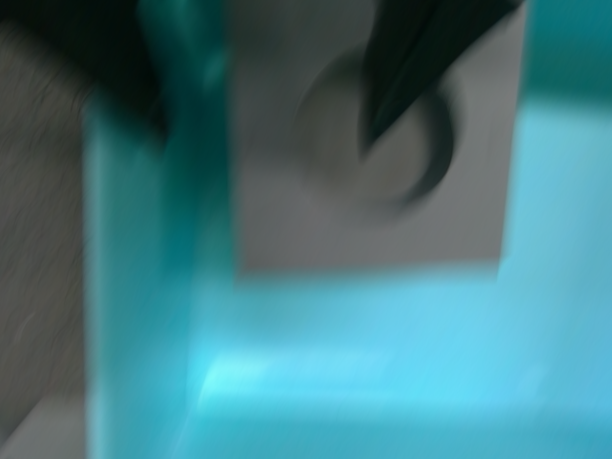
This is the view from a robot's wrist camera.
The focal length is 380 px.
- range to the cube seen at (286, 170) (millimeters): 116
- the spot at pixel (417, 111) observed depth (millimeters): 125
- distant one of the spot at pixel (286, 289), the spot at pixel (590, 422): spot at pixel (590, 422)
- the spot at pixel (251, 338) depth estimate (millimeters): 212
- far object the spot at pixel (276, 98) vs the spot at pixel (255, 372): spot at pixel (255, 372)
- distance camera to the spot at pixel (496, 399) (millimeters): 234
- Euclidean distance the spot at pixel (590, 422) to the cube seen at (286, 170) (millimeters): 264
